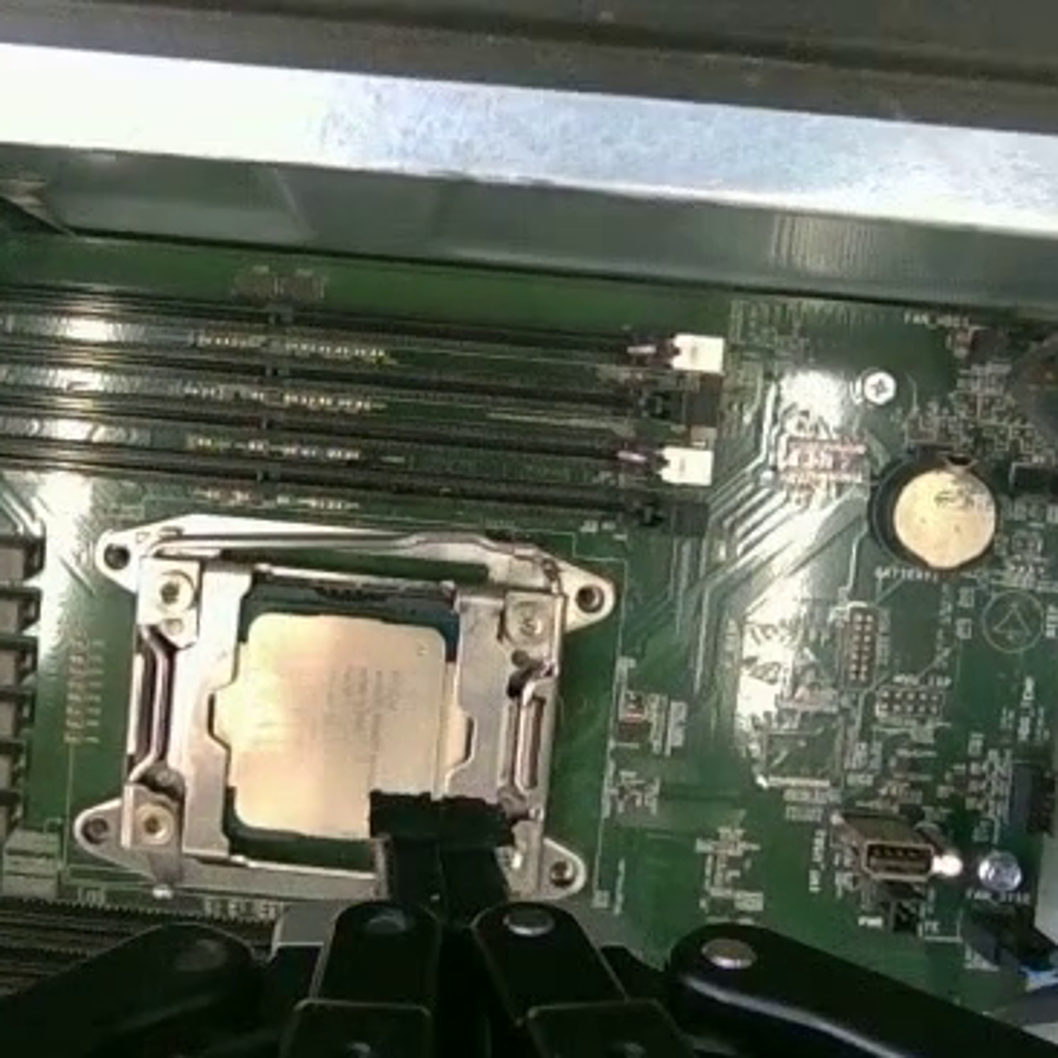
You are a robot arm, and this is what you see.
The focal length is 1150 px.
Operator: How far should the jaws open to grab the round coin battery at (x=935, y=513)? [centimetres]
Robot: 2.4 cm
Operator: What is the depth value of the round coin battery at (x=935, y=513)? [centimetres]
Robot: 22.3 cm
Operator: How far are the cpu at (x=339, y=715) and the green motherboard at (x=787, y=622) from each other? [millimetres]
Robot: 92 mm
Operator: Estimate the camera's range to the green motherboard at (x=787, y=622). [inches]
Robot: 9.1 in
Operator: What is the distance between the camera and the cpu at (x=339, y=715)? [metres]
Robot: 0.224 m
